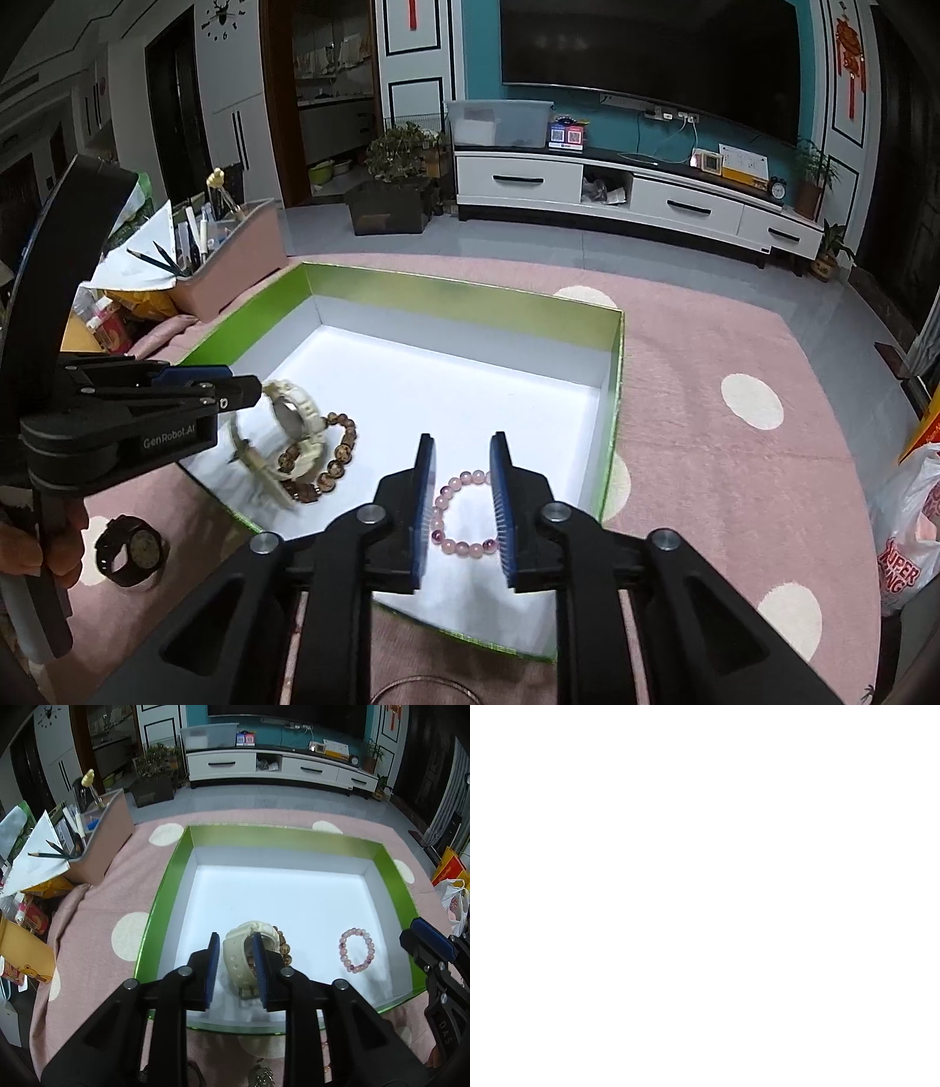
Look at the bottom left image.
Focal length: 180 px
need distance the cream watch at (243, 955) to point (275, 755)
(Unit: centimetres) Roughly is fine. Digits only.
179
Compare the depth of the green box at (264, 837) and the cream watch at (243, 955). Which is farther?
green box
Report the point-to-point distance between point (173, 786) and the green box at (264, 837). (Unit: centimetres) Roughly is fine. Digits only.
153
